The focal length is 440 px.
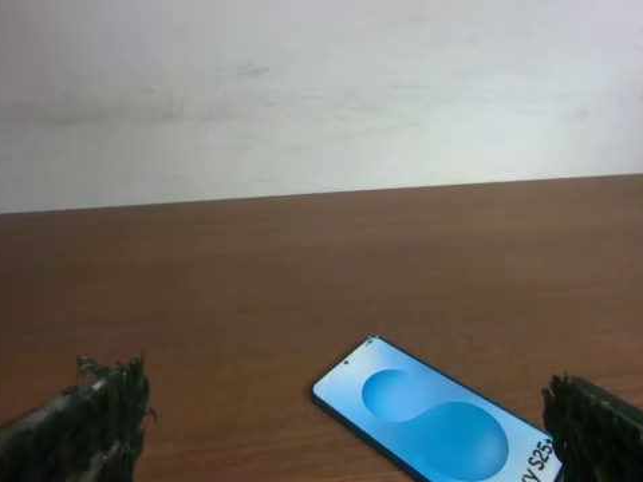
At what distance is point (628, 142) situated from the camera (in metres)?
0.61

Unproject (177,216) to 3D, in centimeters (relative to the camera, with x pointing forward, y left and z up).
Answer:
(59.3, 18.9, 3.3)

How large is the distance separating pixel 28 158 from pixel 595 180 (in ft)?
2.61

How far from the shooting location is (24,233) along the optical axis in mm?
573

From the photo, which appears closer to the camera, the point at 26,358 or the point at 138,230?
the point at 26,358

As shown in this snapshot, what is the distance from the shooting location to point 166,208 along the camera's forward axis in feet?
2.02

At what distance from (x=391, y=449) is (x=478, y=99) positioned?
1.568 feet

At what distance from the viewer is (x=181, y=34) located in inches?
20.79

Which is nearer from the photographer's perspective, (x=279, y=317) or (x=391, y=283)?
(x=279, y=317)

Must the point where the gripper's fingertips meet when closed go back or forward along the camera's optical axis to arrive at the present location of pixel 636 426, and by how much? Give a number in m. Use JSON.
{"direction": "back", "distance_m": 0.026}

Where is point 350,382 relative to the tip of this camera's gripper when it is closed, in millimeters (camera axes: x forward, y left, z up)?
(218, -15, -68)

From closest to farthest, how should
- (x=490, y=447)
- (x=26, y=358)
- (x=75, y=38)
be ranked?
(x=490, y=447), (x=26, y=358), (x=75, y=38)

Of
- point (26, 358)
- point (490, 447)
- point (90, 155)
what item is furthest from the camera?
point (90, 155)

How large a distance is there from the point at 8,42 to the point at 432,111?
51.4cm

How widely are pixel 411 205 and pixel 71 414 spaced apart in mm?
539

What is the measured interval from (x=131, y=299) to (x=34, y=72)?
0.32 m

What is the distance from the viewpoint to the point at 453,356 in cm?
33.9

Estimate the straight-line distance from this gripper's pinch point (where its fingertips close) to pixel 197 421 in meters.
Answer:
0.25

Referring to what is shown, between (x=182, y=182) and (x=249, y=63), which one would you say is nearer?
(x=249, y=63)

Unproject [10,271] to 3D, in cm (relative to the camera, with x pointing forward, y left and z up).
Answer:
(49.4, 33.5, -3.3)

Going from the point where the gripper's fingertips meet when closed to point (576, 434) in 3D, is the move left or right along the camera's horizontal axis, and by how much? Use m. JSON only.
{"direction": "right", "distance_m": 0.045}

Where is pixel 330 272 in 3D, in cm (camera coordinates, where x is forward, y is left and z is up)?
(45.6, -1.0, -3.3)

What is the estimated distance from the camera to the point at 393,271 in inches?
17.77

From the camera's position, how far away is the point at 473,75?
56.0 centimetres

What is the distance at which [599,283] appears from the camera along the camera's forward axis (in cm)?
40.8

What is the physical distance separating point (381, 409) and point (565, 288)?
236 mm

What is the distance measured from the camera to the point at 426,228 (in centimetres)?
52.5
